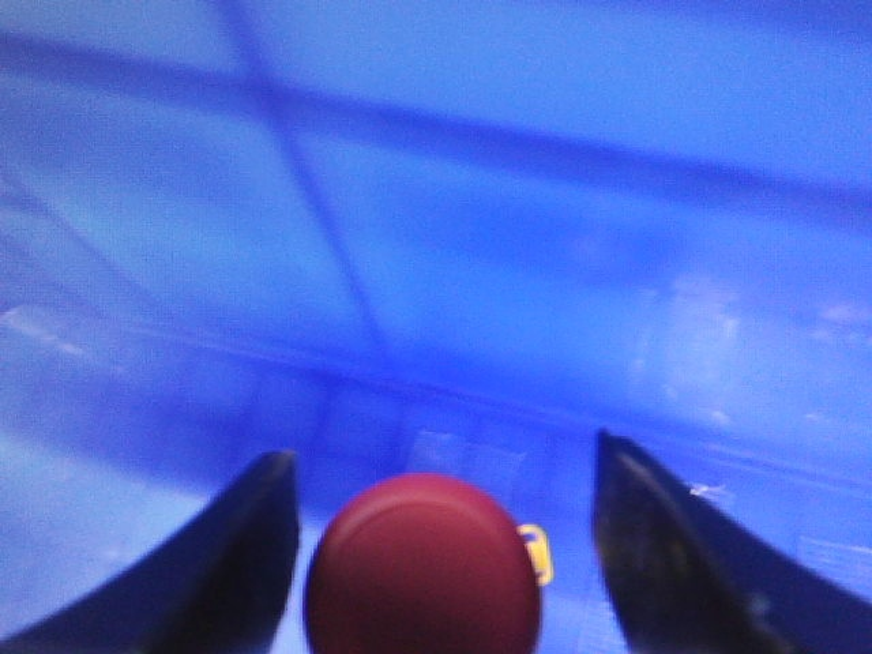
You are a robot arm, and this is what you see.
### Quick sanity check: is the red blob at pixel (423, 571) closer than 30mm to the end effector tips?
yes

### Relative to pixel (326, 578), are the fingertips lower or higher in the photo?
higher

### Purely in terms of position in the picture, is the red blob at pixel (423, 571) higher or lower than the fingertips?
lower

